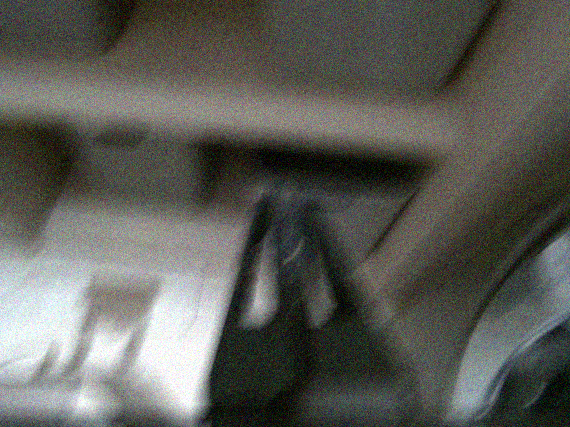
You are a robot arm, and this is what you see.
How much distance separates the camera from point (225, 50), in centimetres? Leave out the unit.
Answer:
52.7
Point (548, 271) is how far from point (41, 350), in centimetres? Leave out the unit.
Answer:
83.1
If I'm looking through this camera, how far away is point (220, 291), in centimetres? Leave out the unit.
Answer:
82.2
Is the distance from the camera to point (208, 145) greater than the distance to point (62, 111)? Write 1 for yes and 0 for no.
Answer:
1
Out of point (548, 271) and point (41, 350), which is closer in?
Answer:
point (548, 271)
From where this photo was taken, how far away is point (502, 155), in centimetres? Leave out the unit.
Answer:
40.4
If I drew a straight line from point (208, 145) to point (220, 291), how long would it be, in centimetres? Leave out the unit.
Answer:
31.1
